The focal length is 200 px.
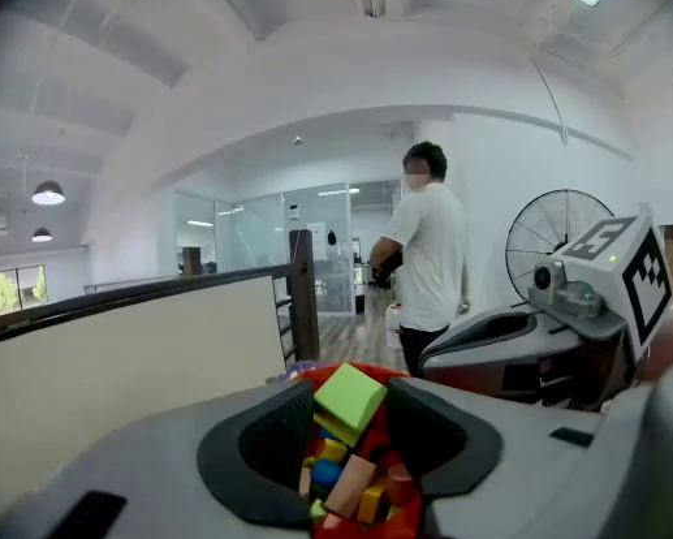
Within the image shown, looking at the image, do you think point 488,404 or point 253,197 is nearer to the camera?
point 488,404

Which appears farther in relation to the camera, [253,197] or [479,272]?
[253,197]

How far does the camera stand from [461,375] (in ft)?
0.323

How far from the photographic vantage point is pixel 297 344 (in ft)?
4.506

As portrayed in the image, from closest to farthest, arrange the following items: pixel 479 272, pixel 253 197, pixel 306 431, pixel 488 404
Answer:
1. pixel 488 404
2. pixel 306 431
3. pixel 479 272
4. pixel 253 197

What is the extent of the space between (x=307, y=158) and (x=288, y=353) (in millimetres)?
3332

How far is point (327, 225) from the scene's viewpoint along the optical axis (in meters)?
3.490

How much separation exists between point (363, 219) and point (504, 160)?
2875mm

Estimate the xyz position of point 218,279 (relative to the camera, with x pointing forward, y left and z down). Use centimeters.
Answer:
(64.1, 41.7, 3.0)

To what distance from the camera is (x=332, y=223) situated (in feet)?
11.372

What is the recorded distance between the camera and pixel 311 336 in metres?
1.538

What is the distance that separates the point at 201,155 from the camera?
5.497 feet

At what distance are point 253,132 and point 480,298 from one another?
2266mm

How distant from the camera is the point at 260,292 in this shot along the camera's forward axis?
2.775 feet

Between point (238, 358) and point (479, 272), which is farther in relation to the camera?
point (479, 272)

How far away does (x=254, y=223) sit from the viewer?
12.528 ft

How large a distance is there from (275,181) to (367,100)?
8.904ft

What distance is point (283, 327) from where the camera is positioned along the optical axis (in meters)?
1.212

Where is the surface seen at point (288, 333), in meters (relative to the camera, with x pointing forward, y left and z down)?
(1.370, 0.354, 0.466)

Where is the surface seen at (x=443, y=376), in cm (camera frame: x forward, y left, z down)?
(10.7, -6.9, 7.0)

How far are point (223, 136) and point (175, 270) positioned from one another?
85.14 inches

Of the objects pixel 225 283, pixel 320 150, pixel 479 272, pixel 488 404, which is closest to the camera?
pixel 488 404

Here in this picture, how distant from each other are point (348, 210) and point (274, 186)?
150.4 cm
